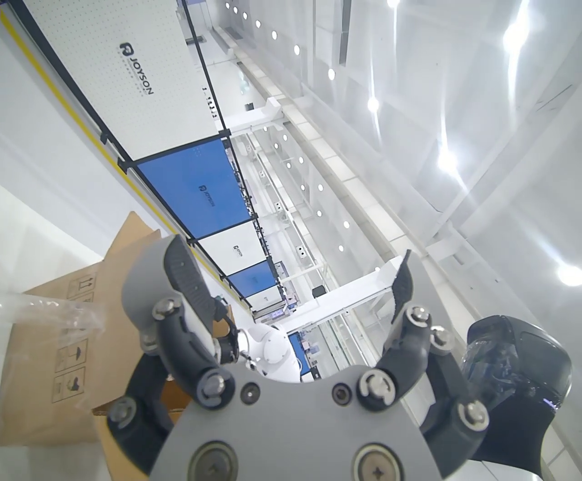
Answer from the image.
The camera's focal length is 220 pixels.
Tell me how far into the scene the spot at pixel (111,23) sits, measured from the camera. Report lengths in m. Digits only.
1.38
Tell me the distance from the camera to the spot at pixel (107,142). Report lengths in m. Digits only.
1.98
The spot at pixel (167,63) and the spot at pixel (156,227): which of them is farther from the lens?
spot at pixel (156,227)
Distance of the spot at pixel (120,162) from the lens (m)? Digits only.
2.11
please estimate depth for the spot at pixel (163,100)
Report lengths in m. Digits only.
1.91
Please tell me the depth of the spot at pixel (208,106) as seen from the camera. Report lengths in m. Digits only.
2.10
